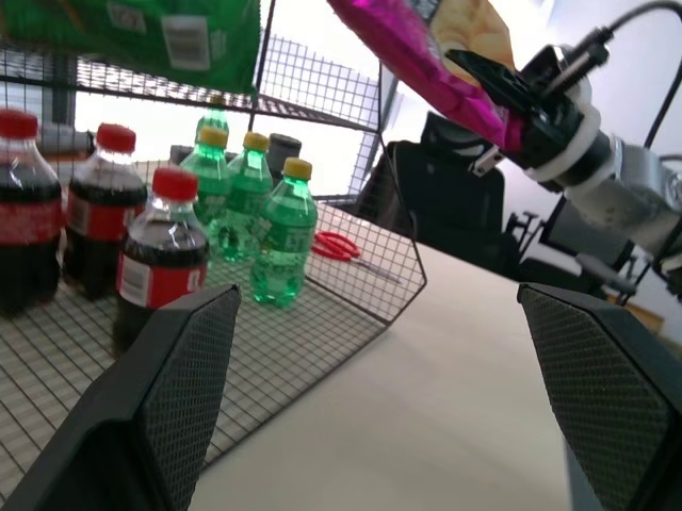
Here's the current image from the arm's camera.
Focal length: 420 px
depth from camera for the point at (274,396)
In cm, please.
33.6 cm from the camera.
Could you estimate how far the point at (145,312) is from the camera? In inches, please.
Roughly 11.3 in.
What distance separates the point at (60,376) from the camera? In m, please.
The point at (60,376) sits about 0.293 m away.
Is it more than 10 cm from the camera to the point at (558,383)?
no
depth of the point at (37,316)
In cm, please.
That's 33.6 cm.
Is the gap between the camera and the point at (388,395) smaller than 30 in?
yes
